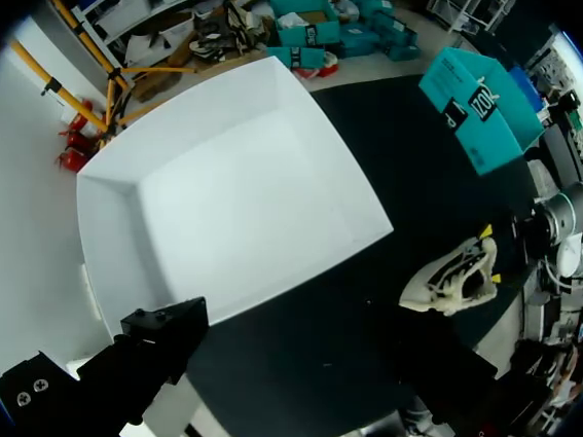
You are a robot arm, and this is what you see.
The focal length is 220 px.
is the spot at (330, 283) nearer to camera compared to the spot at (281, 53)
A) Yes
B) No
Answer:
A) Yes
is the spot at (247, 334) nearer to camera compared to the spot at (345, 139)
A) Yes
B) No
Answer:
A) Yes
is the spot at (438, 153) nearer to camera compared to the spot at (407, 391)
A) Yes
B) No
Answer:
B) No
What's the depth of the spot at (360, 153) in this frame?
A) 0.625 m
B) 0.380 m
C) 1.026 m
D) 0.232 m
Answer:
B) 0.380 m
